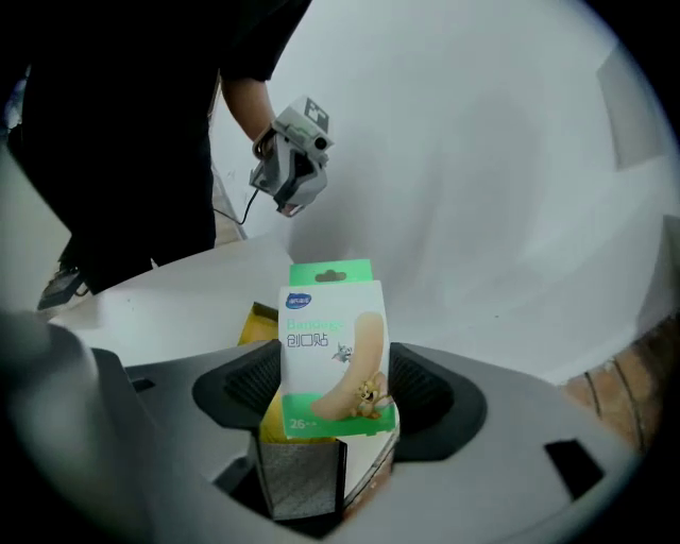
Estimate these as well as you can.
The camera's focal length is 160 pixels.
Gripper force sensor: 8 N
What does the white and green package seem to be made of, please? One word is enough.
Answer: Cardboard
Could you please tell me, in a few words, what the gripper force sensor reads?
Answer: 8 N
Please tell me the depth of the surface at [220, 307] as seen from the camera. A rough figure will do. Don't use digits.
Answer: twenty-seven centimetres
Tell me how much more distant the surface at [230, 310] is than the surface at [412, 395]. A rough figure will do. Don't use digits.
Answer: twenty-two centimetres
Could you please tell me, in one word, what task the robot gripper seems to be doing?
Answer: Grasping
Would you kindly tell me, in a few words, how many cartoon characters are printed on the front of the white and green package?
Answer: Two characters
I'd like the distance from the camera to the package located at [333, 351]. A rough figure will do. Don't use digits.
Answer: nine centimetres
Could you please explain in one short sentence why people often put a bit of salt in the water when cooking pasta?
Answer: Salt in the water seasons the pasta as it cooks.
